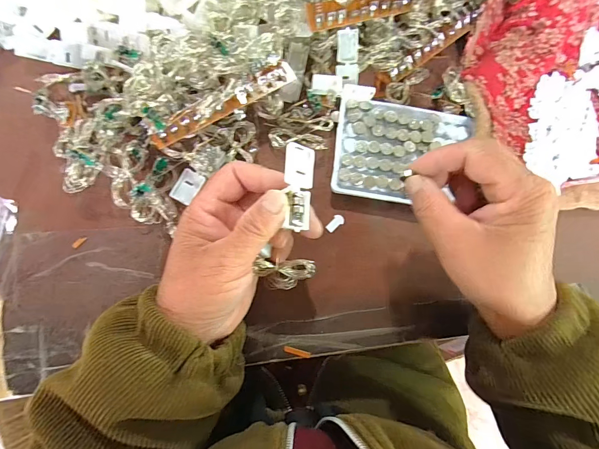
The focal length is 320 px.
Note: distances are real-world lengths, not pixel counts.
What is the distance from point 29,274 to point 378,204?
0.293 metres

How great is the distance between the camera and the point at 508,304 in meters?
0.185

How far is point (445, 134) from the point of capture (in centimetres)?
29.5

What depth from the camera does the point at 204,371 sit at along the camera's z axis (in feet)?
0.607

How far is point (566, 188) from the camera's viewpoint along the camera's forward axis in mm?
299

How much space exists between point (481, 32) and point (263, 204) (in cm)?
28.9

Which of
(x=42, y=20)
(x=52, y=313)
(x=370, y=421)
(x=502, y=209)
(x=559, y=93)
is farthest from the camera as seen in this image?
(x=559, y=93)

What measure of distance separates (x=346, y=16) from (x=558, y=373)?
299mm

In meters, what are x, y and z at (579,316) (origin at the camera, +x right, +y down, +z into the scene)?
(0.165, 0.054, 0.188)

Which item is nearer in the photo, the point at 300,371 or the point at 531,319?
the point at 531,319

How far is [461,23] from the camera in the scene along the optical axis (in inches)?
12.11

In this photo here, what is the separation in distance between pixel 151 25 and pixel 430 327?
0.342m

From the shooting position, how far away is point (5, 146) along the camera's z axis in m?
0.268

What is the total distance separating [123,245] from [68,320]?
2.68 inches

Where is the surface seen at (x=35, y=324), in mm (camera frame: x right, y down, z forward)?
(-202, 76, 244)

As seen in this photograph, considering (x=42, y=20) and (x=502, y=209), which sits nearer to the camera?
(x=502, y=209)

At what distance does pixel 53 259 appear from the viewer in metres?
0.255

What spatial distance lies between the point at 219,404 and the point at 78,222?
0.607ft

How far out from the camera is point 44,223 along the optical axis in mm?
262

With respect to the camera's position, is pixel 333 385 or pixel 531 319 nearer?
pixel 531 319

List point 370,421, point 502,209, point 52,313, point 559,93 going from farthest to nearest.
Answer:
1. point 559,93
2. point 52,313
3. point 370,421
4. point 502,209

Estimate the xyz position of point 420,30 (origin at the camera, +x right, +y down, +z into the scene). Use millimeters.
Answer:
(114, -182, 300)

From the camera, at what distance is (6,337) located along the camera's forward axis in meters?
0.243
